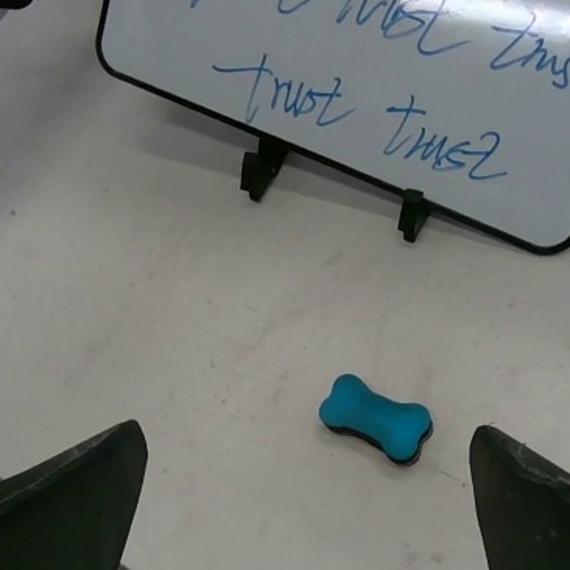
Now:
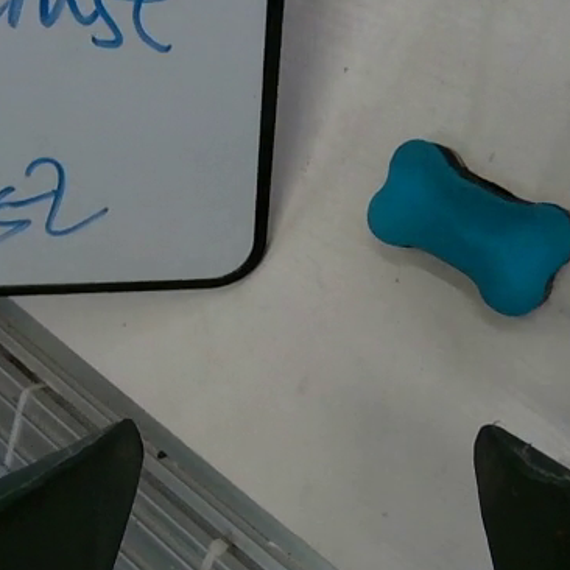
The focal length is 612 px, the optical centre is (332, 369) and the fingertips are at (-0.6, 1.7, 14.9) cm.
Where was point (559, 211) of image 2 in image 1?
[421, 407]
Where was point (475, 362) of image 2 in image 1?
[379, 500]
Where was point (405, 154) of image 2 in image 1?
[342, 380]
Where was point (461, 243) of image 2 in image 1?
[372, 423]
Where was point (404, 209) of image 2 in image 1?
[341, 407]
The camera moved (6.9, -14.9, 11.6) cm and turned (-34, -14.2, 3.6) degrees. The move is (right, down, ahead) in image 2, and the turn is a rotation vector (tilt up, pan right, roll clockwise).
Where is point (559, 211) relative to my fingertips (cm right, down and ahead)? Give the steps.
Match in image 1: (421, 407)
Lens distortion: small
With the camera's turn undone = (421, 407) rotated by (34, 14.2, -3.6) degrees = (609, -20)
Shift in y = -20 - 211 = -231 px
Pixels from centre = -20 - 369 = -389 px
Depth = (focal length * move down - pixels from centre * move ahead) / shift = (612 * (-14.9) - (-389) * 11.6) / (-231) = (-9118.8 - (-4512.4)) / (-231) = -4606.4 / (-231) = 19.9 cm
Right of the camera = (x - centre x) * depth / focal length = (559 - 332) * 19.9 / 612 = 7.4 cm
Down from the camera = (y - centre y) * depth / focal length = (211 - 369) * 19.9 / 612 = -5.1 cm
Offset = (right, down, depth) - fingertips = (7.4, -5.1, 19.9) - (-0.6, 1.7, 14.9) = (8.0, -6.8, 5.0) cm
If I closed now, would that point be between the fingertips? no
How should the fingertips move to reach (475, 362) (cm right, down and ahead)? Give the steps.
Match in image 1: (379, 500)
Lens distortion: small
With the camera's turn undone = (379, 500) rotated by (34, 14.2, -3.6) degrees = (547, 108)
Shift in y = 108 - 362 = -254 px
Pixels from centre = 108 - 369 = -261 px
Depth = (focal length * move down - pixels from centre * move ahead) / shift = (612 * (-14.9) - (-261) * 11.6) / (-254) = (-9118.8 - (-3027.6)) / (-254) = -6091.2 / (-254) = 24.0 cm
Right of the camera = (x - centre x) * depth / focal length = (475 - 332) * 24.0 / 612 = 5.6 cm
Down from the camera = (y - centre y) * depth / focal length = (362 - 369) * 24.0 / 612 = -0.3 cm
Offset = (right, down, depth) - fingertips = (5.6, -0.3, 24.0) - (-0.6, 1.7, 14.9) = (6.2, -2.0, 9.1) cm
If I closed now, would that point be between the fingertips? no
